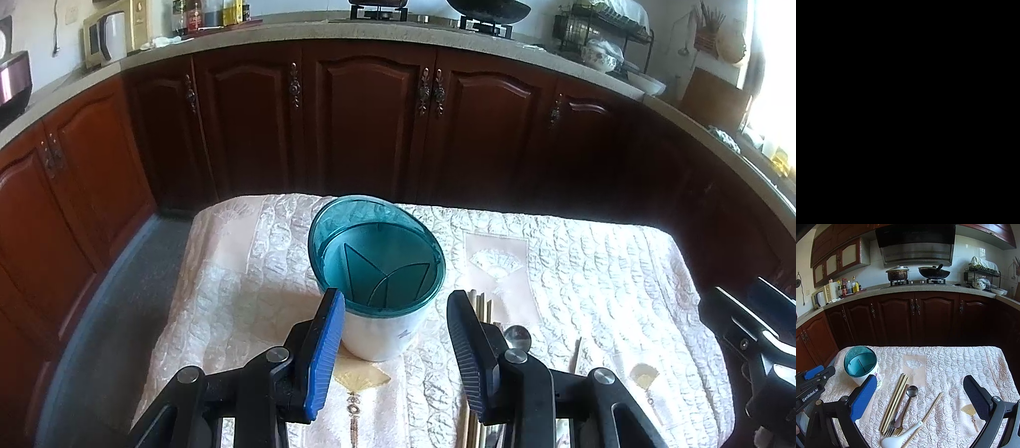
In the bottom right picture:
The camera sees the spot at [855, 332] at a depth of 117.8 centimeters.
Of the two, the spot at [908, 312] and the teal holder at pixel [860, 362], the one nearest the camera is the teal holder at pixel [860, 362].
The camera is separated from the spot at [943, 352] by 42.7 centimeters.
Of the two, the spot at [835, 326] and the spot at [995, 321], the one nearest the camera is the spot at [995, 321].
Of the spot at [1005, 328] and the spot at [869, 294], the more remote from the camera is the spot at [869, 294].
